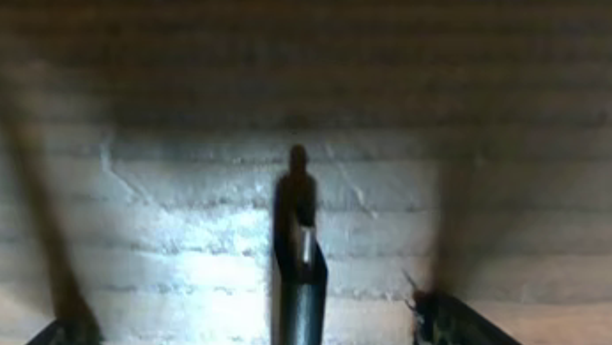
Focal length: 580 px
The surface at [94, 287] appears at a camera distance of 8.5 centimeters.
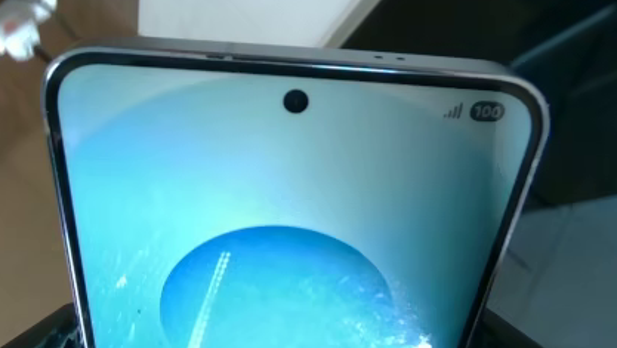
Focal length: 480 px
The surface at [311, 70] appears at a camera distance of 6.4 centimeters.
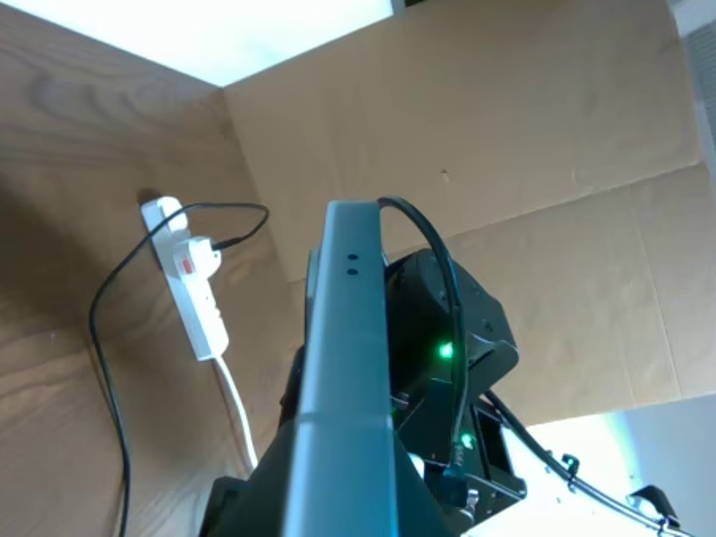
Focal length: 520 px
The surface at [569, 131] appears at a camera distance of 90.7 centimeters.
